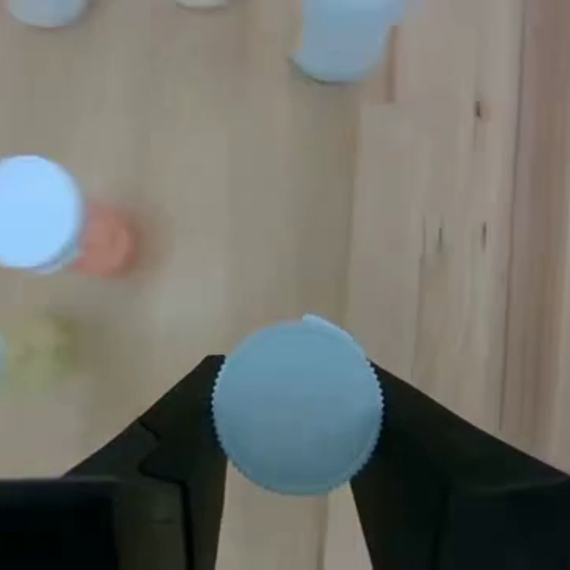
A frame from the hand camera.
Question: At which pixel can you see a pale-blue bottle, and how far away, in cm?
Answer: (296,406), 7.7 cm

